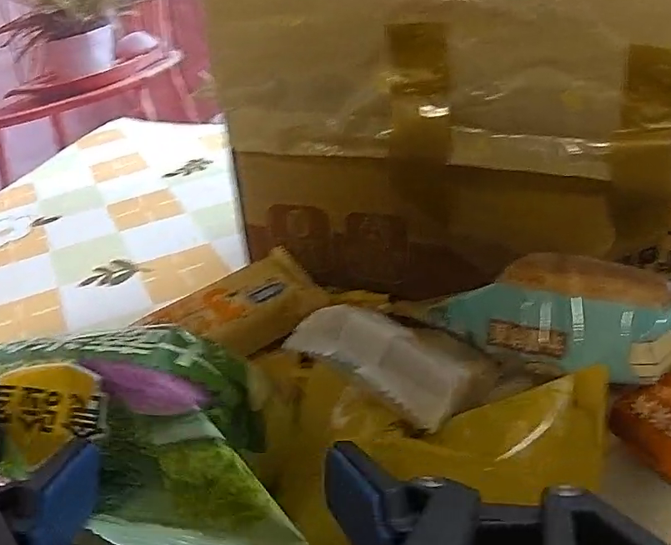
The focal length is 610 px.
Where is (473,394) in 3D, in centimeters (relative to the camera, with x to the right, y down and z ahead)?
(4.7, 4.0, 20.4)

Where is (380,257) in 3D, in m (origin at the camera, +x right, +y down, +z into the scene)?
(0.025, -0.008, 0.338)

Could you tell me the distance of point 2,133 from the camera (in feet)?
3.130

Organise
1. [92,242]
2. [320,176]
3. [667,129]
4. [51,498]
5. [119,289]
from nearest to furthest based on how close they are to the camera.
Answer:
1. [51,498]
2. [667,129]
3. [320,176]
4. [119,289]
5. [92,242]

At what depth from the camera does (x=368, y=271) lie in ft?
1.135

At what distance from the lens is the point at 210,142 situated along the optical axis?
58.5 centimetres

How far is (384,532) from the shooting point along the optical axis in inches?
3.51

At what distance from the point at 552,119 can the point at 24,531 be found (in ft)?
0.856

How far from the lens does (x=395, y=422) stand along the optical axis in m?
0.181

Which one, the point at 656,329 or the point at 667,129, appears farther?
the point at 667,129

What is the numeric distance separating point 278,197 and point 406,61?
10.8 cm

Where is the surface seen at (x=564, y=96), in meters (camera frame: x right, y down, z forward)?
(0.105, -0.078, 0.259)

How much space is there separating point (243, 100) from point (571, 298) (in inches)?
7.40

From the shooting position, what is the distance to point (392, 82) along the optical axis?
11.07 inches

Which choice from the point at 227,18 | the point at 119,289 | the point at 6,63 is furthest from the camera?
the point at 6,63

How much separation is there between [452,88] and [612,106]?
0.075m

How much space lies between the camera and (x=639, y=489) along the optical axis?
0.232 m

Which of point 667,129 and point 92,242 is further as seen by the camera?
point 92,242

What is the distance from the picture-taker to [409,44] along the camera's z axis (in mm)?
270

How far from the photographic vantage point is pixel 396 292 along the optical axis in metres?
0.347

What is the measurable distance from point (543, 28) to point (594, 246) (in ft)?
0.350

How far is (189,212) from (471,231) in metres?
0.236
